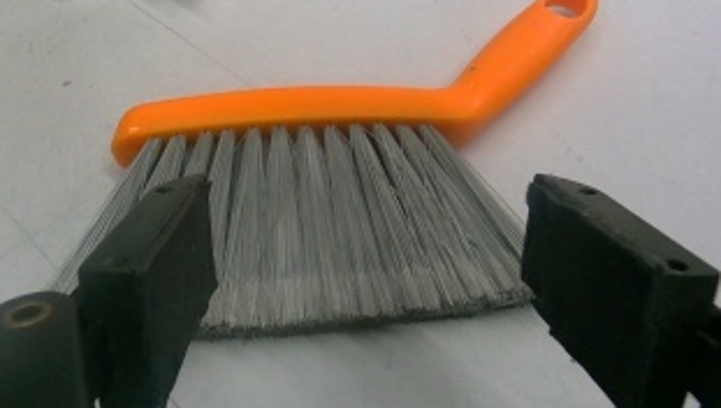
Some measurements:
### How long would a straight line from the spot at <437, 360> to the spot at <170, 369> be in millimetres? Tell me briefly.
The spot at <437, 360> and the spot at <170, 369> sit about 84 mm from each other.

### Let me know the depth of the spot at <22, 54>. Give it in millimetres. Tell me briefly.
The depth of the spot at <22, 54> is 187 mm.

### How far away from the viewer does the spot at <170, 274> sit in millimetres? Tell me briefly.
From where the picture was taken, the spot at <170, 274> is about 75 mm away.

### Compute the depth of the spot at <177, 209> in camera coordinates. Give it in millimetres. Tell me briefly.
The distance from the camera to the spot at <177, 209> is 82 mm.

